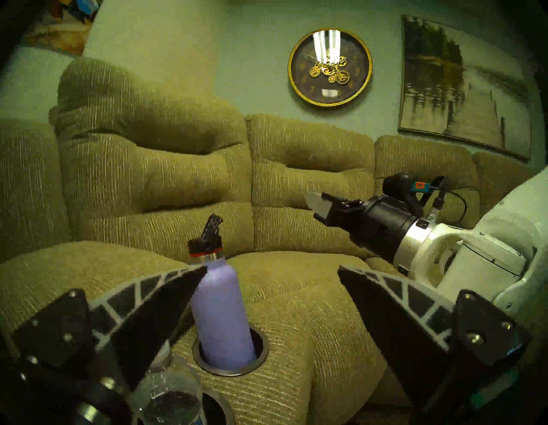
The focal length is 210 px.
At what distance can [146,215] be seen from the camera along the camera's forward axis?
57.9 centimetres

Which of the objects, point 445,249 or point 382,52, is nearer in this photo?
point 445,249

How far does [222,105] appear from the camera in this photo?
860 millimetres

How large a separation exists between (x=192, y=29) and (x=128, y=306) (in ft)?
5.85

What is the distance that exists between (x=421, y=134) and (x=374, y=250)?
1.48 metres

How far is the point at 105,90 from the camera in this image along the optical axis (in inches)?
18.57

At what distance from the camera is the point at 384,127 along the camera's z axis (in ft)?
4.53

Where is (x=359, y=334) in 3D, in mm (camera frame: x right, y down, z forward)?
(205, 289, 455)

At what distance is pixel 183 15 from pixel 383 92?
1.44 m

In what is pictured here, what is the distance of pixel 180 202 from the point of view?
0.67m

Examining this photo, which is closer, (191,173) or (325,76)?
(191,173)

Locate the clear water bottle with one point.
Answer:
[169, 398]

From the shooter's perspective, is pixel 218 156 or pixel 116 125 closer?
pixel 116 125

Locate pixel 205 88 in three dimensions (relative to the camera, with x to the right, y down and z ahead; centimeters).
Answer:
(-52.2, -95.4, 151.8)

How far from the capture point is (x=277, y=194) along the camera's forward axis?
37.36 inches

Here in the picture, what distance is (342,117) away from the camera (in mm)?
1449

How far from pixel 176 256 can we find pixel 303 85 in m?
1.45

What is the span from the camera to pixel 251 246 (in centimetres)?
90.6
